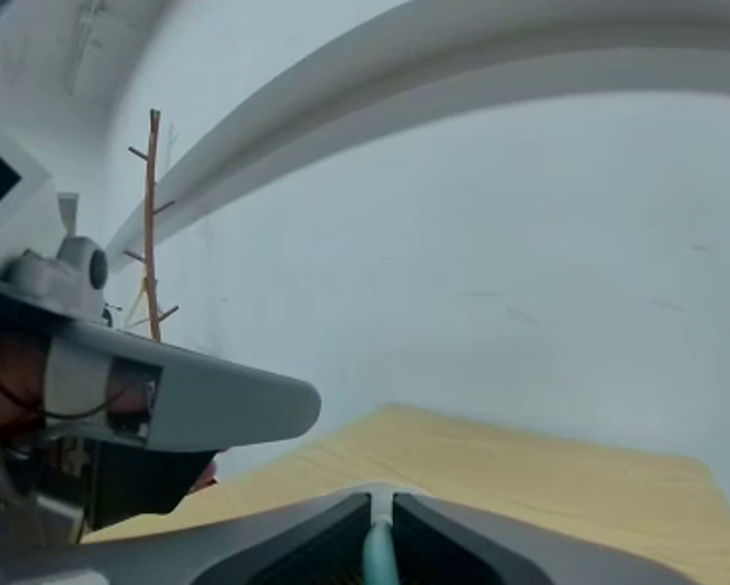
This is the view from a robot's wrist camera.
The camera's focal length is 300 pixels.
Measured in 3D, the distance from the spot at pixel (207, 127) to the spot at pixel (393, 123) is 58.0cm.
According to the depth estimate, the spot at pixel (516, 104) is 46.8cm from the camera.
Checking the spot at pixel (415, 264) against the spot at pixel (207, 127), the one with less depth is the spot at pixel (415, 264).
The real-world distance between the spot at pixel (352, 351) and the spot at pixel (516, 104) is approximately 60.4cm.
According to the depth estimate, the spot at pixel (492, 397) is 48.4cm from the camera.
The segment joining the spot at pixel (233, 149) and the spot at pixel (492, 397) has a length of 105.2cm.
